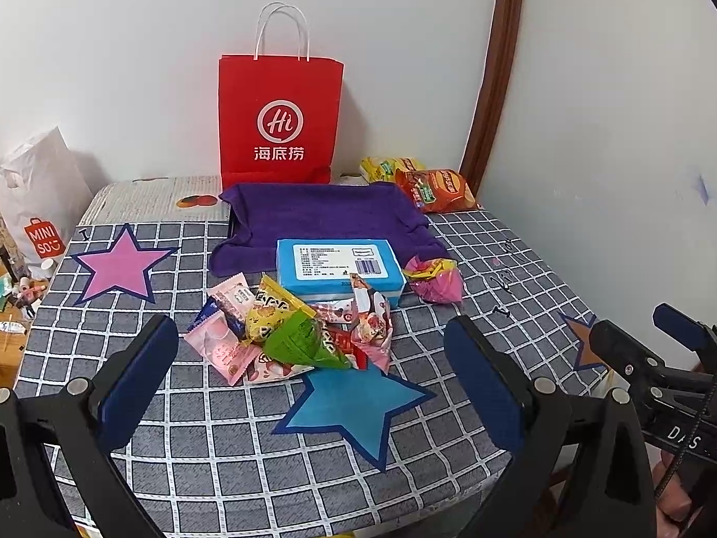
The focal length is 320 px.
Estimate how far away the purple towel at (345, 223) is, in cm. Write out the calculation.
True size: about 33.3 cm
Edges: (233, 230), (427, 219)
Apparent size = sqrt((427 - 233)^2 + (230 - 219)^2) = 194 px
Distance from the camera = focal length * true size / apparent size = 320 * 33.3 / 194 = 54.9 cm
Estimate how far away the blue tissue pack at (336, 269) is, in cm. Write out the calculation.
True size: about 15.7 cm
Edges: (277, 267), (402, 273)
Apparent size = sqrt((402 - 277)^2 + (273 - 267)^2) = 125 px
Distance from the camera = focal length * true size / apparent size = 320 * 15.7 / 125 = 40.2 cm
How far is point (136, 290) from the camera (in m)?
0.385
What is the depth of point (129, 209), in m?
0.546
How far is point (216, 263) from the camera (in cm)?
43.0
